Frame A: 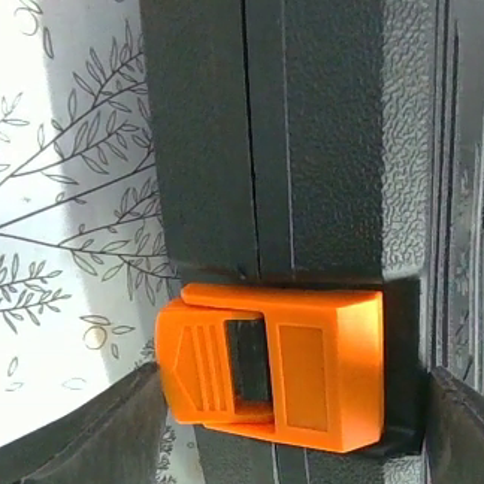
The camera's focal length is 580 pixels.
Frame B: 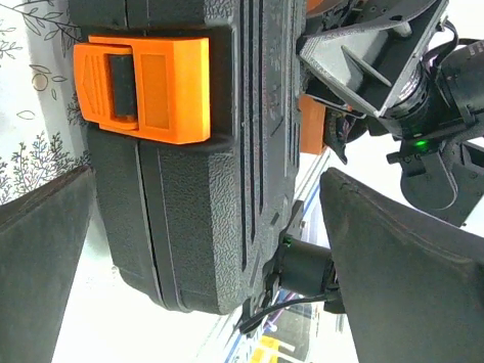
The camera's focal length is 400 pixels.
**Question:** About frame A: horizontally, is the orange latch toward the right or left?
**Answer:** right

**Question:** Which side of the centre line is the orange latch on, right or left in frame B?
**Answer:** left

